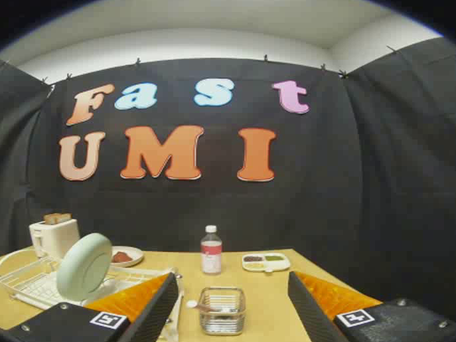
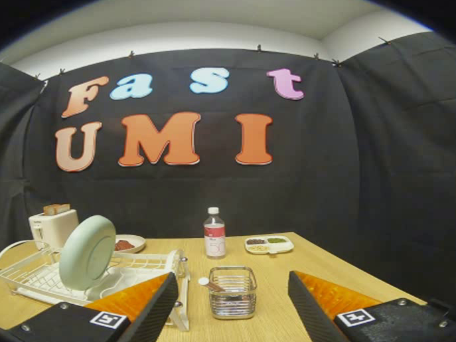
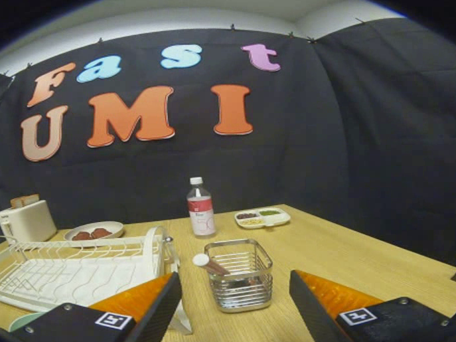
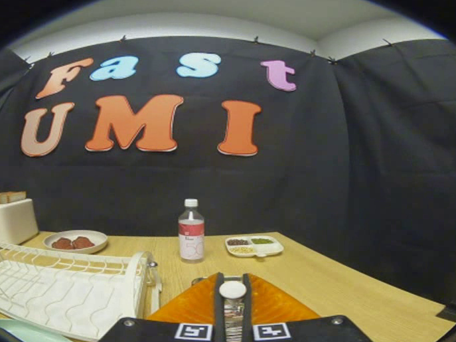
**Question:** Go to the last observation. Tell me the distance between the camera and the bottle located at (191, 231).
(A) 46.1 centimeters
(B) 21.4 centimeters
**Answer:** (A) 46.1 centimeters

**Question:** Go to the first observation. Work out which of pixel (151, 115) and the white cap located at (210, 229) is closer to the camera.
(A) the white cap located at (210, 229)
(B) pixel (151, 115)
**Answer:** (A) the white cap located at (210, 229)

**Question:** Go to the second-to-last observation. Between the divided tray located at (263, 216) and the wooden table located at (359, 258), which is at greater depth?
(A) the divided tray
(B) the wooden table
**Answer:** (A) the divided tray

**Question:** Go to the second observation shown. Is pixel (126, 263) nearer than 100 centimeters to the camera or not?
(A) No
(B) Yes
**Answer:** (B) Yes

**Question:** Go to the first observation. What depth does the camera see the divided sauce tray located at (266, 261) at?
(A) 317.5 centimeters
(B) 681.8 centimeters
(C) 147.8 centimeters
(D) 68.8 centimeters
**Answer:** (D) 68.8 centimeters

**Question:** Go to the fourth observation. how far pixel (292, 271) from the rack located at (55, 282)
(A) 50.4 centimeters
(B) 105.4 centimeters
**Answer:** (A) 50.4 centimeters

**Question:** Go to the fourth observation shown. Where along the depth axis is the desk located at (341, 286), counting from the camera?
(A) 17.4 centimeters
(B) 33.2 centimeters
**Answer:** (B) 33.2 centimeters

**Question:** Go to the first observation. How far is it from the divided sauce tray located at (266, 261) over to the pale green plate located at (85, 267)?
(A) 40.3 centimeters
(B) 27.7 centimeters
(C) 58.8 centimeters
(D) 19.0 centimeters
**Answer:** (C) 58.8 centimeters

